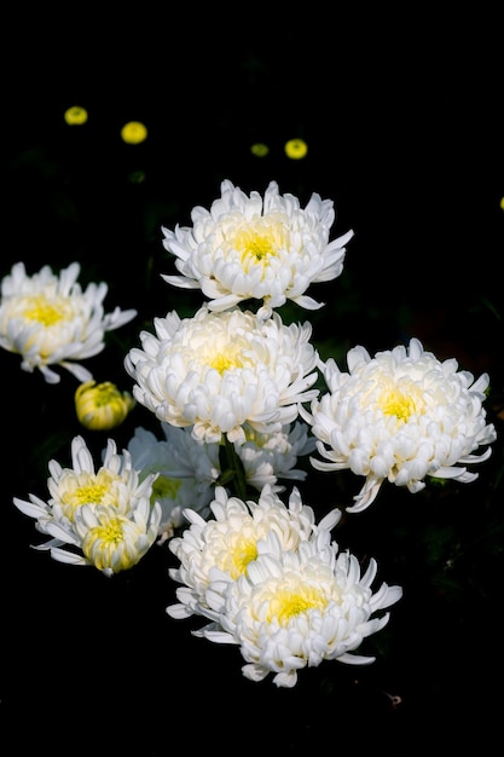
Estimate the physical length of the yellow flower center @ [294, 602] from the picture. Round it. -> About 2 centimetres.
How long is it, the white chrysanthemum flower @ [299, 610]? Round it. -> About 6 centimetres.
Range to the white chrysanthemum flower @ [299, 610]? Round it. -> About 46 centimetres.
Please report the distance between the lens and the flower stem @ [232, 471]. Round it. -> About 51 centimetres.
